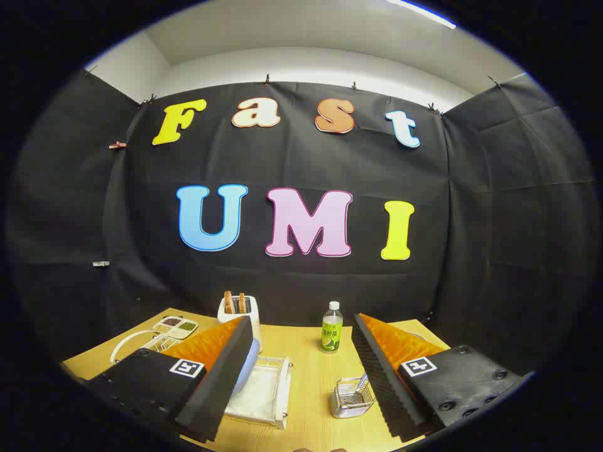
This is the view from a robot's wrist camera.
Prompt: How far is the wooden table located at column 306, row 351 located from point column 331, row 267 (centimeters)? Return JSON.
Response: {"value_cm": 40}

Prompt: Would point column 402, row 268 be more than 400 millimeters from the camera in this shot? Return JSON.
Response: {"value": true}

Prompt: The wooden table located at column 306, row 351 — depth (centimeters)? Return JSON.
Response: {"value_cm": 54}

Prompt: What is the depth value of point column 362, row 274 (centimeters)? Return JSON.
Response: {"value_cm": 83}

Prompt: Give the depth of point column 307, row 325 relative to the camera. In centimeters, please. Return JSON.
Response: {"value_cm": 79}

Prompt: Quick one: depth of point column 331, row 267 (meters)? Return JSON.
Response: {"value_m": 0.82}

